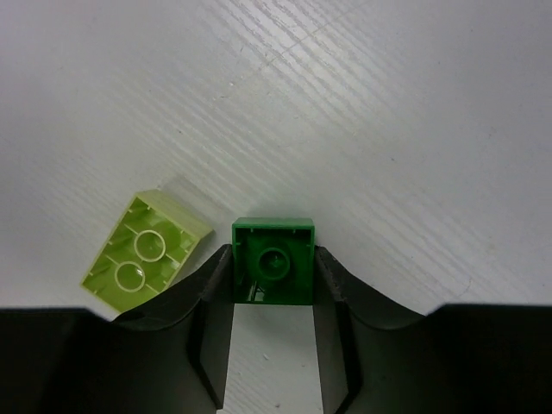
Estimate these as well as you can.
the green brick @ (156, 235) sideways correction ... Left: 48 mm
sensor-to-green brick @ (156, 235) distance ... 139 mm
